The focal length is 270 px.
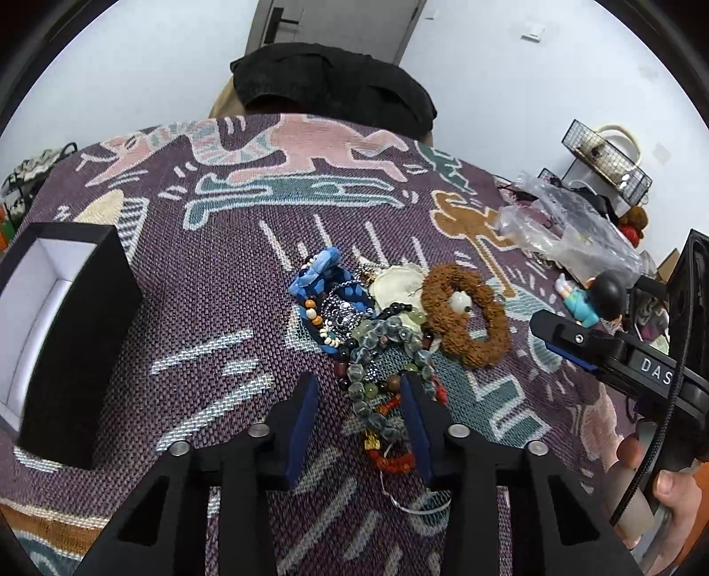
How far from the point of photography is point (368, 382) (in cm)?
15.0

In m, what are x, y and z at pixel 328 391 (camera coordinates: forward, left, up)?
(0.143, 0.015, -0.045)

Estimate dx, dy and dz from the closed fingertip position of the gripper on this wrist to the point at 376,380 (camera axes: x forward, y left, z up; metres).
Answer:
(0.024, -0.012, -0.007)

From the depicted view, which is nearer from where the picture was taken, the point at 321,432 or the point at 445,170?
the point at 321,432

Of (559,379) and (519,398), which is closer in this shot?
(519,398)

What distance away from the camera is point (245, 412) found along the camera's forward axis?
123 millimetres

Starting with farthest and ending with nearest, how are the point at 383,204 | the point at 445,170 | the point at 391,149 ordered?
the point at 445,170, the point at 391,149, the point at 383,204

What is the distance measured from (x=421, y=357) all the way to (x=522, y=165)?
98.7cm

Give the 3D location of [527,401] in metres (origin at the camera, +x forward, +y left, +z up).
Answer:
(0.177, -0.135, -0.074)

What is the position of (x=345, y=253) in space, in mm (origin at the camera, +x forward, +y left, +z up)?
(213, 9, 43)

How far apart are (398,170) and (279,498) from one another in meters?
0.394

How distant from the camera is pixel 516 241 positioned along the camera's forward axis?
315 mm

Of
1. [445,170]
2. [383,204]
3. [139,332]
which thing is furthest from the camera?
[445,170]

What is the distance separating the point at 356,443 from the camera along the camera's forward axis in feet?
0.425

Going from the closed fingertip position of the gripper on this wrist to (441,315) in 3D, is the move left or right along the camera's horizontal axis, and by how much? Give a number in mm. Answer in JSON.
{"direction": "right", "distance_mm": 55}

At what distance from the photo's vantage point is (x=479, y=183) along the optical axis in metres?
0.435

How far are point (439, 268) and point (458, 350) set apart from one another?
0.076 m

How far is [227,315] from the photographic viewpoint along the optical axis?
0.499ft

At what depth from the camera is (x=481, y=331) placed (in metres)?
0.207

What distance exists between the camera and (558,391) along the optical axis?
0.192 m

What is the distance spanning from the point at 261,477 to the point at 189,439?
7.3 centimetres

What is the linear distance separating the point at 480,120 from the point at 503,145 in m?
0.171

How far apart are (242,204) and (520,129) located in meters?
1.030

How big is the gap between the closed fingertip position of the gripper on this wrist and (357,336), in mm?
27

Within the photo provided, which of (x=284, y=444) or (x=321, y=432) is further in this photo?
(x=321, y=432)

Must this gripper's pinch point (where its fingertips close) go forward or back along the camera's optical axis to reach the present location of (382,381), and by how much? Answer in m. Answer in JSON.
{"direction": "forward", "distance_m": 0.020}

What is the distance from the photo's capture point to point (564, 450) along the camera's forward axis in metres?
0.153
